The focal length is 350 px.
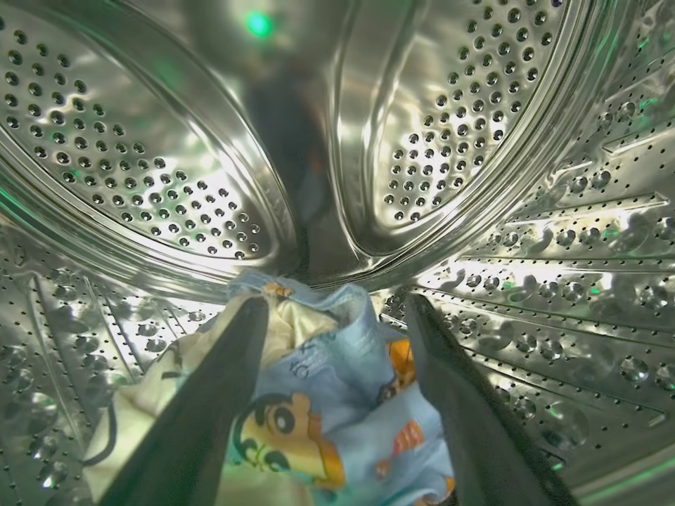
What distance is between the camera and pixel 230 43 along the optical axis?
9.62 inches

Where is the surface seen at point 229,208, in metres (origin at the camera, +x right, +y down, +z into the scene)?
(-0.101, -0.041, 0.324)

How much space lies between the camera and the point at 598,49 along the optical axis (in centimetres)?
24.2

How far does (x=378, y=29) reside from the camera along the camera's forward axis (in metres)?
0.246

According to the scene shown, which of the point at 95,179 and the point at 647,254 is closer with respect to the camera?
the point at 647,254

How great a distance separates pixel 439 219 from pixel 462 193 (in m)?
0.032

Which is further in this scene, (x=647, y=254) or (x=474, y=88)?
(x=474, y=88)

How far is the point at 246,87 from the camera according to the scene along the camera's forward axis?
0.263m

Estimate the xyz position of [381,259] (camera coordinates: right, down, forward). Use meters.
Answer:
(0.044, 0.007, 0.347)

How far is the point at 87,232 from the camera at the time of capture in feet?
1.022

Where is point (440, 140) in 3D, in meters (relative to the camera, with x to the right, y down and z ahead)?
(0.090, -0.098, 0.298)

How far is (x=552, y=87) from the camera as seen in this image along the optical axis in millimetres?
269

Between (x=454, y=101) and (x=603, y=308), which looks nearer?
(x=603, y=308)

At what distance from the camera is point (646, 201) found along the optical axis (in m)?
0.202

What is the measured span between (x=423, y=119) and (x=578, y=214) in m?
0.140

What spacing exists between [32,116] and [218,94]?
0.481 ft

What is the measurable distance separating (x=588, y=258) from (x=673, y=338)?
69 millimetres

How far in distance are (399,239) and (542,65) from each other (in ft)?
0.617

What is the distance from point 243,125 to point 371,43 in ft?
0.387

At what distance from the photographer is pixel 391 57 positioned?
10.20 inches

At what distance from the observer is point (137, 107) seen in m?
0.268
